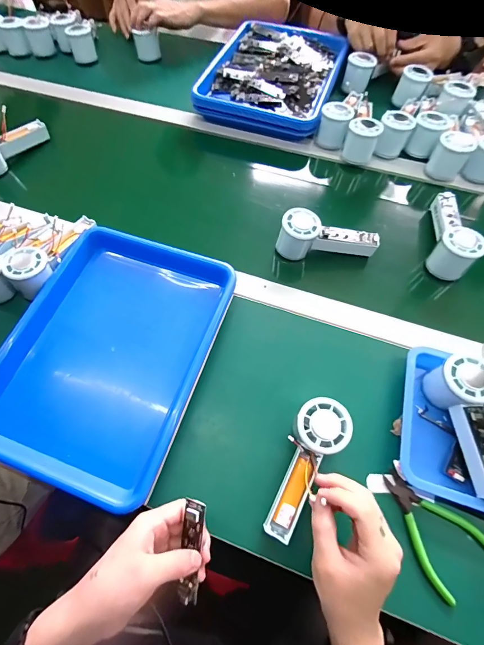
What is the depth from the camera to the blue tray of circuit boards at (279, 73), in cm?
70.7
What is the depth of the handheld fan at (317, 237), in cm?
50.8
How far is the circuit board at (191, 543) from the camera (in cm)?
32.0
